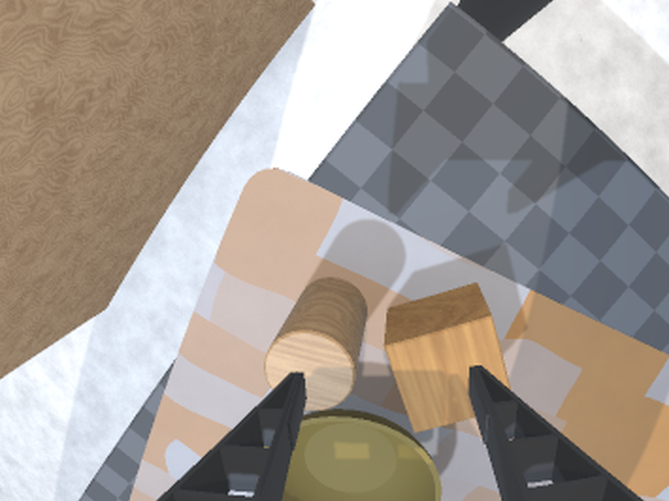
| far object the bowl located at (x=357, y=483) vs the cylinder located at (x=321, y=341) | The bowl. |
| far object pixel (x=153, y=251) vs the block located at (x=441, y=353) | Pixel (x=153, y=251). |
| far object pixel (x=575, y=392) vs pixel (x=187, y=32) | Pixel (x=187, y=32). |
| far object pixel (x=208, y=130) vs pixel (x=153, y=407) | Pixel (x=208, y=130). |
| pixel (x=400, y=91) z distance from camera | 9 inches. |
